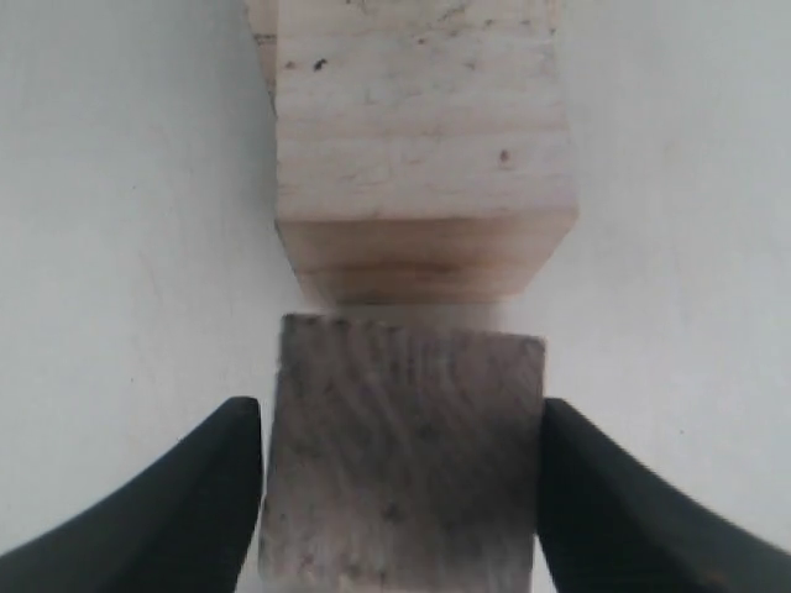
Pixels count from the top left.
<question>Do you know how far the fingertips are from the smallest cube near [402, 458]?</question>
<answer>0.7in.</answer>
